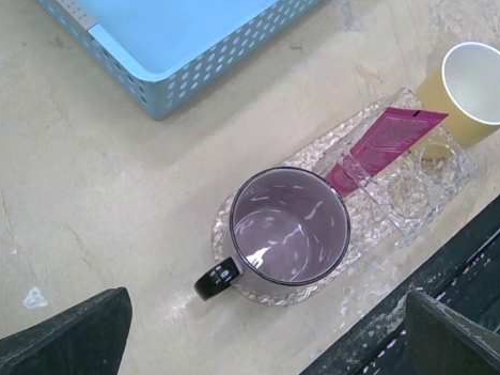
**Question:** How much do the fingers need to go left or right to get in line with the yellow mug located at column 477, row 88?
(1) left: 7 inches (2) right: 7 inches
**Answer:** 2

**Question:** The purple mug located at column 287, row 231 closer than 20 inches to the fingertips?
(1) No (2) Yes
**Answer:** 2

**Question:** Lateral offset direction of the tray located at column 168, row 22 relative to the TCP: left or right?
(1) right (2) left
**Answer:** 2

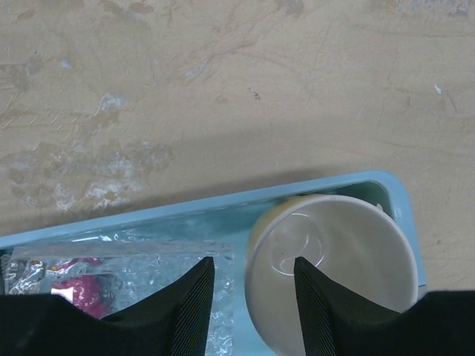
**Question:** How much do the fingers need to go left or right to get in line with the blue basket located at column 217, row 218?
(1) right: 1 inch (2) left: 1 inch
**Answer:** 2

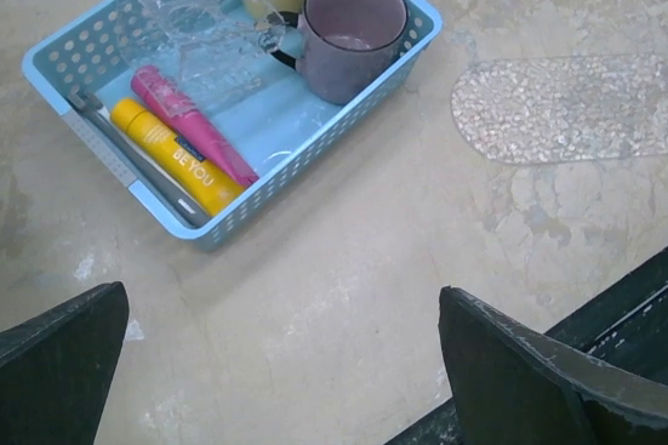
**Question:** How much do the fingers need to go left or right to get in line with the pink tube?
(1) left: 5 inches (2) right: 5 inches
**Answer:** 1

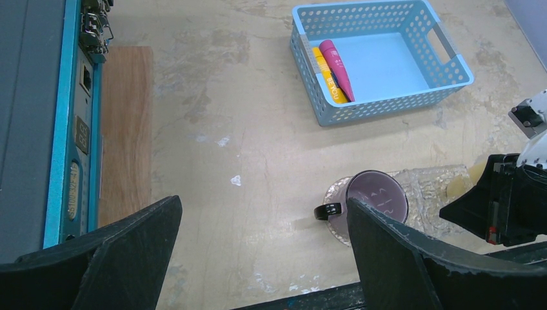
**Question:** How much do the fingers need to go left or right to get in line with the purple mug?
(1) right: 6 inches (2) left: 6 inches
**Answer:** 1

